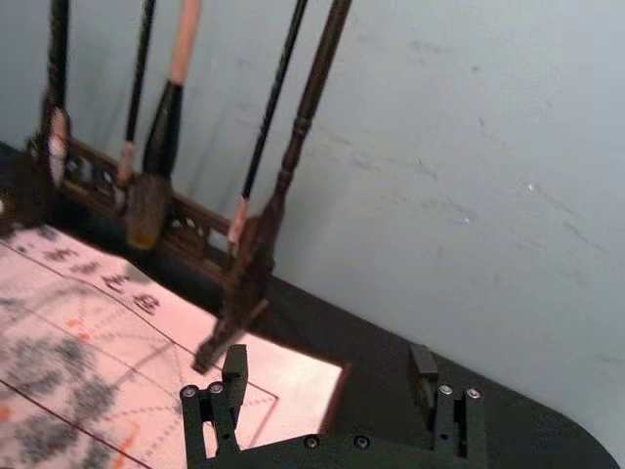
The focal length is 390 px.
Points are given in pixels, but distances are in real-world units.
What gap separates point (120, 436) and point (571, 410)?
430 millimetres

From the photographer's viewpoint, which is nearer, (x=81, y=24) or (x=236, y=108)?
(x=236, y=108)

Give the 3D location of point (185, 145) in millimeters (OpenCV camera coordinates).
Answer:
(-149, -107, 457)

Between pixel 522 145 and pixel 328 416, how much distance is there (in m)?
0.29

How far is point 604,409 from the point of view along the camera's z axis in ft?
1.28

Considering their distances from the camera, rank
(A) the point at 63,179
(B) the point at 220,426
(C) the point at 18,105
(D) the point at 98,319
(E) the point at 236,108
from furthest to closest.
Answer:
(C) the point at 18,105 → (E) the point at 236,108 → (A) the point at 63,179 → (D) the point at 98,319 → (B) the point at 220,426

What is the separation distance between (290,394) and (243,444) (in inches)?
2.23

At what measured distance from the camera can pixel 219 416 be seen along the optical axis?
0.418ft

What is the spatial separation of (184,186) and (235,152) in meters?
0.08

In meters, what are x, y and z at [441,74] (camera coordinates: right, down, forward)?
(0.121, -0.147, 0.351)

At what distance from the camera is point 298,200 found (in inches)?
16.97

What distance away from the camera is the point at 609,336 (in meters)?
0.37

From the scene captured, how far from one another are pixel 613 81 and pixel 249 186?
1.014 ft

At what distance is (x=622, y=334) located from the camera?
14.43 inches

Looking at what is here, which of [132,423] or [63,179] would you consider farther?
[63,179]

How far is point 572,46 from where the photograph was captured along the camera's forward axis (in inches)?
12.40

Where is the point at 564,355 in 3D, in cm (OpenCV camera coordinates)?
(25.9, 12.3, 38.8)

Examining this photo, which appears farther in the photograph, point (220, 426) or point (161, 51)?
point (161, 51)

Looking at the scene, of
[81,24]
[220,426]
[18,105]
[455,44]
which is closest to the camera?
[220,426]

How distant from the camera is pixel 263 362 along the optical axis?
33.2 cm

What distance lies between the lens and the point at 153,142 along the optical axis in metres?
0.29

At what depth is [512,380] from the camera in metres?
0.41

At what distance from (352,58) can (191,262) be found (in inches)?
9.67
